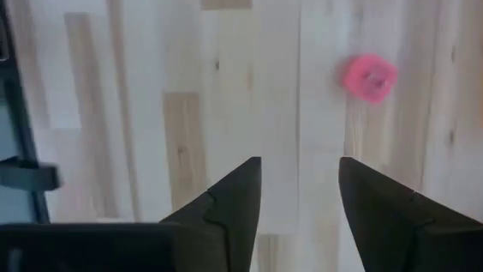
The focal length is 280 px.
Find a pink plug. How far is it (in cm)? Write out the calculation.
Pixel: (372, 75)
Edges: (347, 66), (390, 88)
Apparent span = √((390 − 347)² + (88 − 66)²) = 48 px
True span ≈ 3.8 cm
Depth = focal length × true span / apparent span = 280 × 3.8 / 48 = 22.2 cm
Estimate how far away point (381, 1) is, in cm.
24.3
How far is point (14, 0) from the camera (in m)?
0.258
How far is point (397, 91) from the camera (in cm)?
25.9
